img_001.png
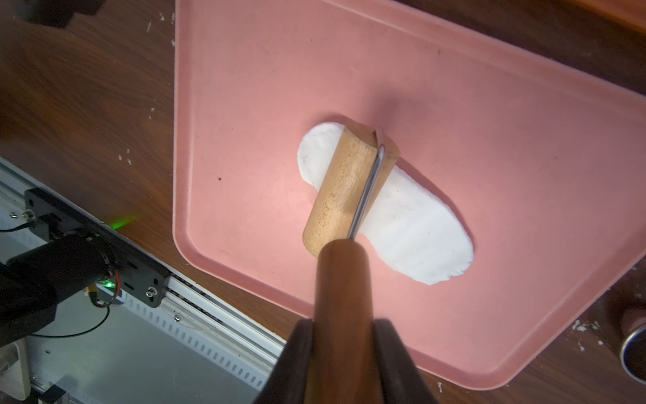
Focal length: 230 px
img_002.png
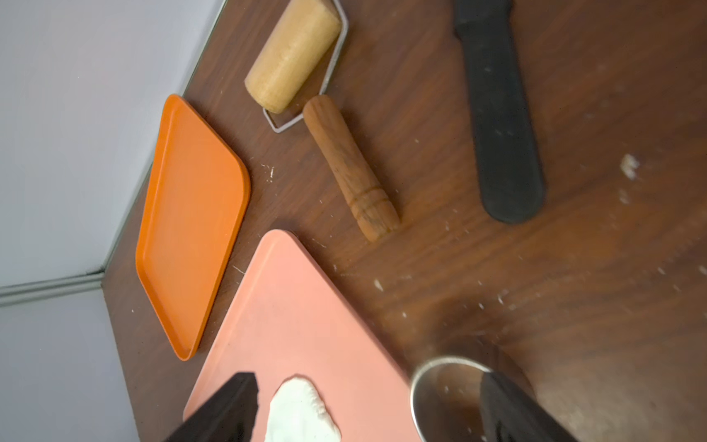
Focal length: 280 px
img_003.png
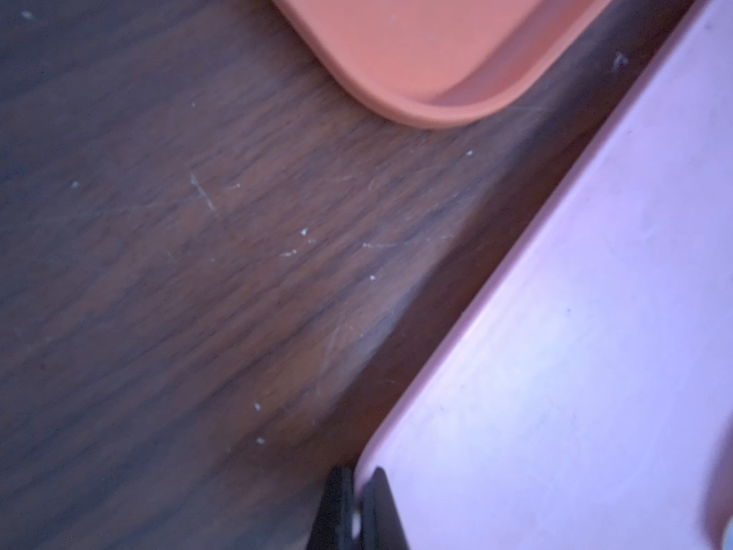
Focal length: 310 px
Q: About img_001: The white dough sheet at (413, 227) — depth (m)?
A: approx. 0.198 metres
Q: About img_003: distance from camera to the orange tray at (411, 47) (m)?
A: approx. 0.083 metres
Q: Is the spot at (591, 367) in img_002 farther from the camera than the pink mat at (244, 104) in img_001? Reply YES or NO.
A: NO
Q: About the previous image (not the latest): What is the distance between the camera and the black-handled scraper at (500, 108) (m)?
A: approx. 0.159 metres
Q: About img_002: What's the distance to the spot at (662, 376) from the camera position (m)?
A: approx. 0.137 metres
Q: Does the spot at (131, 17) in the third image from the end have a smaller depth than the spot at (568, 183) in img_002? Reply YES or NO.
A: NO
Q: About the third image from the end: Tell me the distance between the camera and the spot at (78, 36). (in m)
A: approx. 0.210 metres
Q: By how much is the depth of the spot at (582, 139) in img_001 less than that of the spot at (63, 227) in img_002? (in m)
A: 0.359 metres
